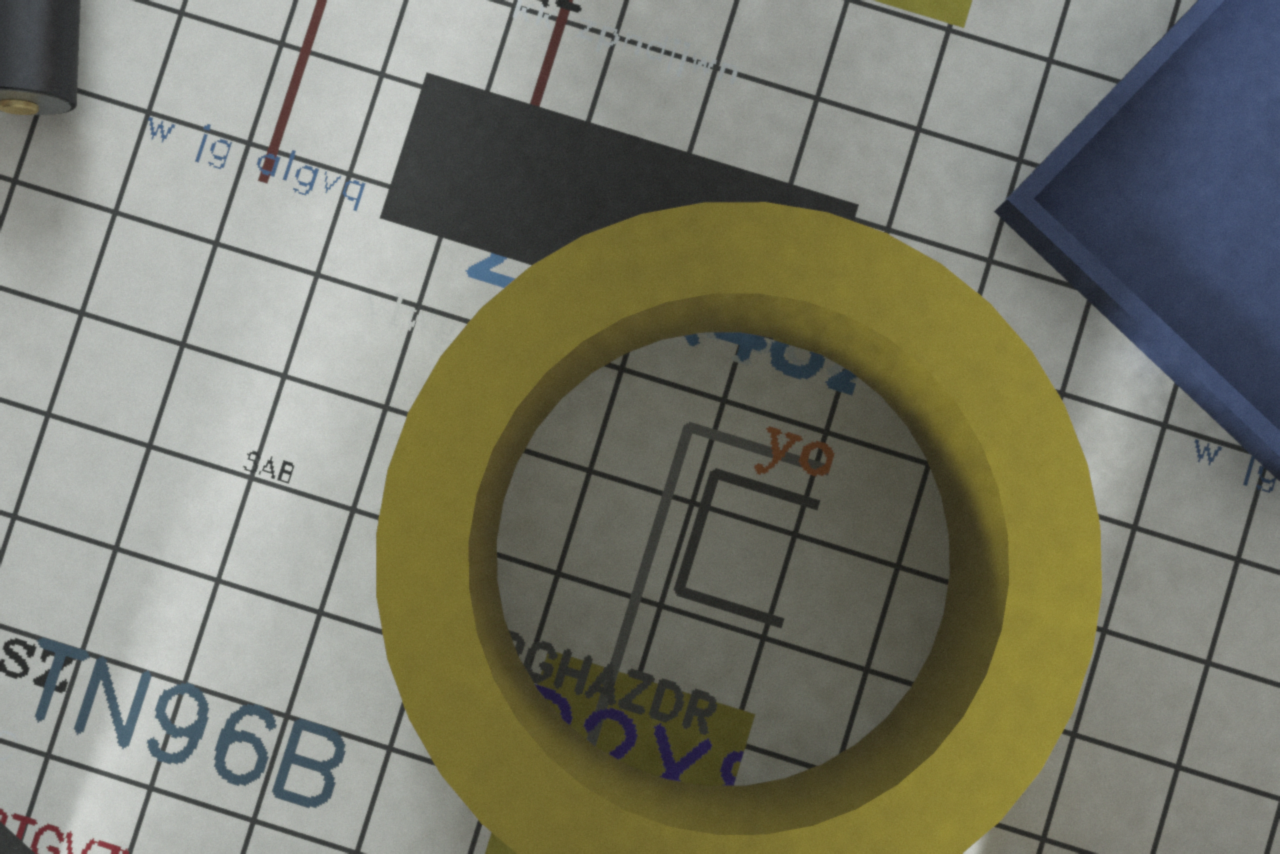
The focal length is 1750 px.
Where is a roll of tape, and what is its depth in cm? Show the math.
Location: (966, 437)
Edge pixels: (377, 528), (1100, 528)
Size in pixels = 1100 - 377 = 723 px
True size ≈ 10.2 cm
Distance = focal length * true size / size in pixels = 1750 * 10.2 / 723 = 24.7 cm
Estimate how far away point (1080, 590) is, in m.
0.24
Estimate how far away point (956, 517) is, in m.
0.28
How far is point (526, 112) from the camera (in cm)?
29.9
